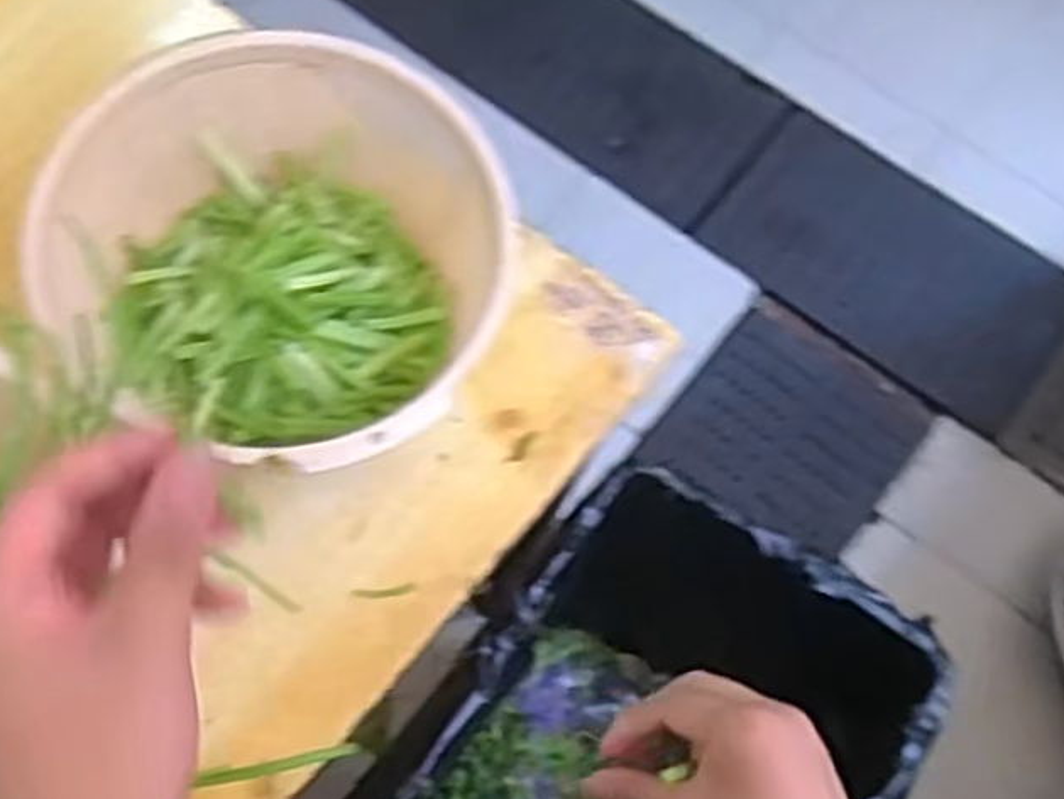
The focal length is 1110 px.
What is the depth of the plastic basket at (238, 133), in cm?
67.8
